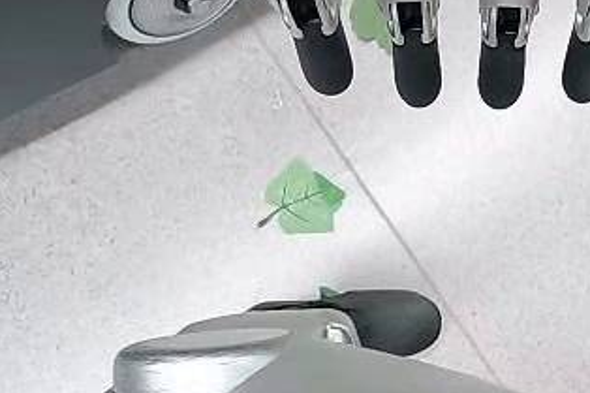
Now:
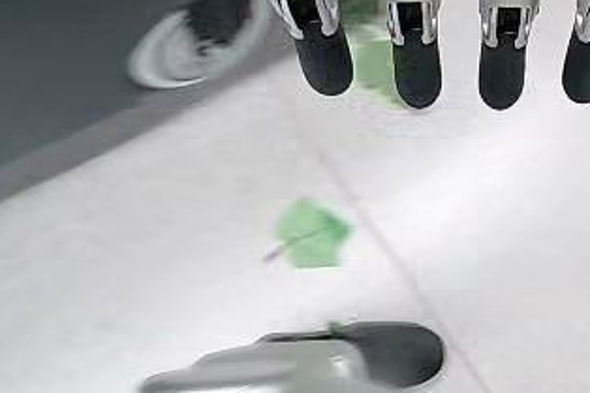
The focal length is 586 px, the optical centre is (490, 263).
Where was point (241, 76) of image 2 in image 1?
[227, 30]
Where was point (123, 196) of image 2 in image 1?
[107, 159]
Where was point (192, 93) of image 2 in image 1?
[176, 49]
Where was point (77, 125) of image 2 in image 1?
[52, 86]
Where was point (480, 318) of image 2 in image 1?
[478, 286]
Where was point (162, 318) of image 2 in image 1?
[152, 286]
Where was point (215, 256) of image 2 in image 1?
[204, 222]
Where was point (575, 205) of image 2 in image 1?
[581, 167]
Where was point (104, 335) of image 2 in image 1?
[94, 303]
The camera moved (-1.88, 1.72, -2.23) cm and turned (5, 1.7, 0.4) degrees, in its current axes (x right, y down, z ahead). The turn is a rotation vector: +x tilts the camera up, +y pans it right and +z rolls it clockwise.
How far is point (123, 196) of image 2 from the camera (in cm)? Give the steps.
Same point in image 1: (107, 159)
Lens distortion: small
Without the rotation = (107, 159) rotated by (-5, -1.7, -0.4) degrees = (86, 212)
Disparity in x = 86 − 123 = -37 px
Pixels from centre = 86 − 490 = -404 px
Depth = (focal length × move right − pixels from centre × move ahead) ÷ disparity = (586 × (-1.88) − (-404) × (-2.23)) ÷ (-37) = (-1101.68 − 900.92) ÷ (-37) = -2002.6 ÷ (-37) = 54.1 cm
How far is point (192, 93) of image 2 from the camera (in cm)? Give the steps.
Same point in image 1: (176, 49)
Lens distortion: small
Without the rotation = (176, 49) rotated by (-5, -1.7, -0.4) degrees = (161, 105)
Disparity in x = 161 − 192 = -31 px
Pixels from centre = 161 − 490 = -329 px
Depth = (focal length × move right − pixels from centre × move ahead) ÷ disparity = (586 × (-1.88) − (-329) × (-2.23)) ÷ (-31) = (-1101.68 − 733.67) ÷ (-31) = -1835.35 ÷ (-31) = 59.2 cm
